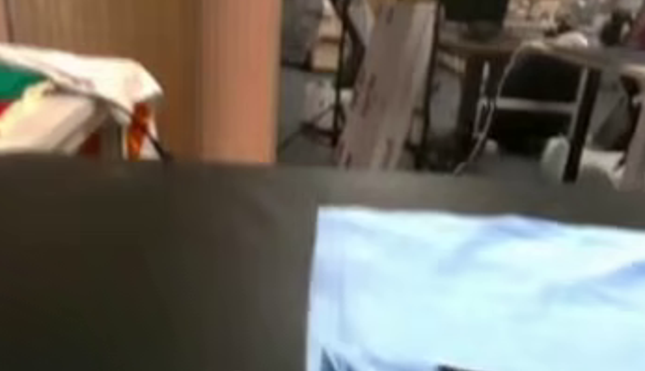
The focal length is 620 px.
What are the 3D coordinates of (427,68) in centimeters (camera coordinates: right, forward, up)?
(39.1, 232.1, 43.0)

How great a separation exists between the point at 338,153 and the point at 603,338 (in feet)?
9.87

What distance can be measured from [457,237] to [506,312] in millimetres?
89

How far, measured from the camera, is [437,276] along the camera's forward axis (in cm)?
38.5

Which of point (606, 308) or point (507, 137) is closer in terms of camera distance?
point (606, 308)

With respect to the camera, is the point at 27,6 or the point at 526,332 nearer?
the point at 526,332

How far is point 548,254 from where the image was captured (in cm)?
41.9

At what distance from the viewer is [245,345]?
30.8 centimetres

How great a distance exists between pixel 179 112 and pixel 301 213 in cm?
148.6

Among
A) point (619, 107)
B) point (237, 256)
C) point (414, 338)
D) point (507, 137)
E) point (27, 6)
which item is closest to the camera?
point (414, 338)

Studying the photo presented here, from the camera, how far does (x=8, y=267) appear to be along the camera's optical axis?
1.199 feet

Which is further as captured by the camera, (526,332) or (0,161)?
(0,161)

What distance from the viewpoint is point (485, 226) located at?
453mm

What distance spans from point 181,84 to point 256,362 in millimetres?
1659

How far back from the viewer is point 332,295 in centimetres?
35.7

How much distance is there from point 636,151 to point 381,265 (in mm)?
1619

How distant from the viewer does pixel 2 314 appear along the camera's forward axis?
32.0cm

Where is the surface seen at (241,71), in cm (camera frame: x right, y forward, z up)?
(-20.7, 159.5, 28.6)

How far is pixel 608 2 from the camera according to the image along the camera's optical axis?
281.4 centimetres

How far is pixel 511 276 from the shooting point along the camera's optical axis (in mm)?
391

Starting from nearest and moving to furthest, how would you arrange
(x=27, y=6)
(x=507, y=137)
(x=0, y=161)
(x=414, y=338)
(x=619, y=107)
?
(x=414, y=338) → (x=0, y=161) → (x=27, y=6) → (x=619, y=107) → (x=507, y=137)

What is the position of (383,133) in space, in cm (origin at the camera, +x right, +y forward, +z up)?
(25.6, 262.8, 21.6)

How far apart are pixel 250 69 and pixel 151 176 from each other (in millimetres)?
1052
